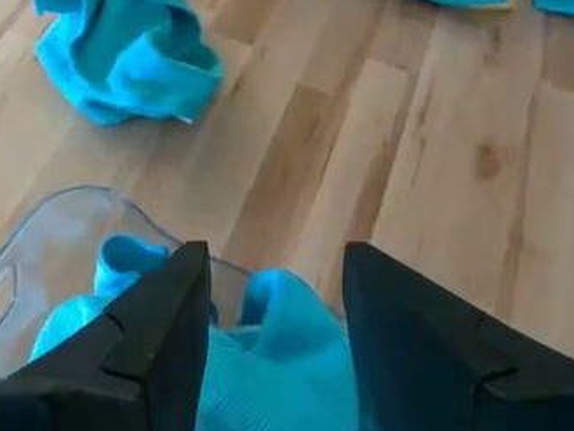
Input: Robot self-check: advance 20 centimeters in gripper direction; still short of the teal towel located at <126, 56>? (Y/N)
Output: Y
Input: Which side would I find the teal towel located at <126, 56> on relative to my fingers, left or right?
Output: left
